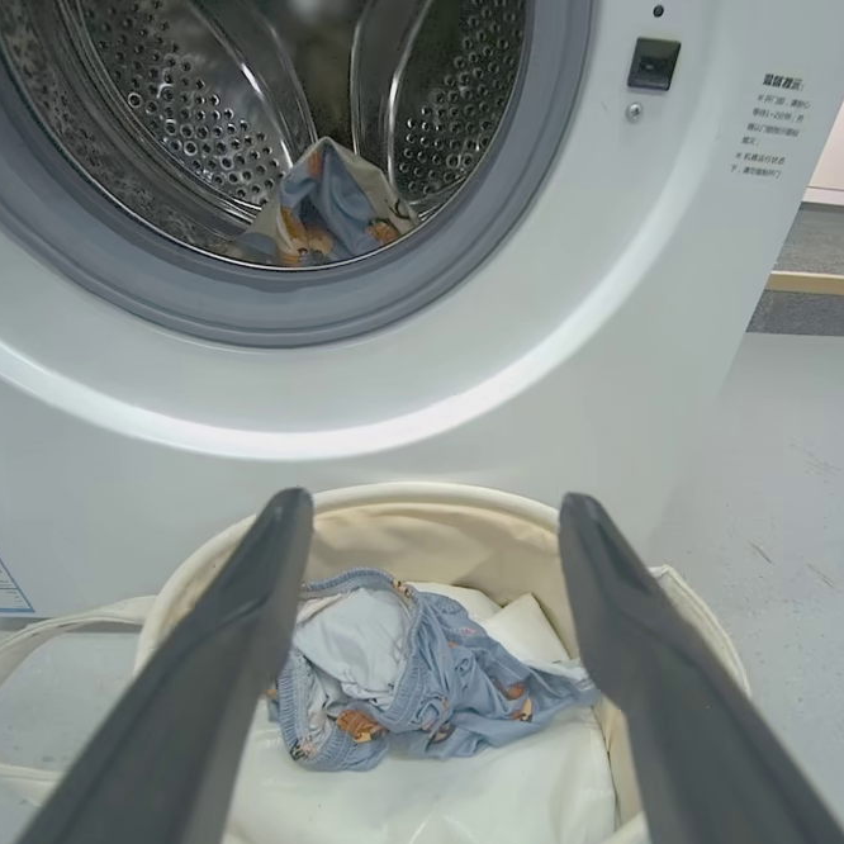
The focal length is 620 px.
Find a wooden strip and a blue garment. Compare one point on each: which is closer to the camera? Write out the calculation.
Wooden strip: at (810, 283), depth ≈ 109.0 cm
Blue garment: at (473, 701), depth ≈ 39.9 cm
Comparison: 39.9 < 109.0
Answer: blue garment
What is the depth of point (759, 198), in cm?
33.0
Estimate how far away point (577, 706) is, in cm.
41.1
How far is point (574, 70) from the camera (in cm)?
30.1
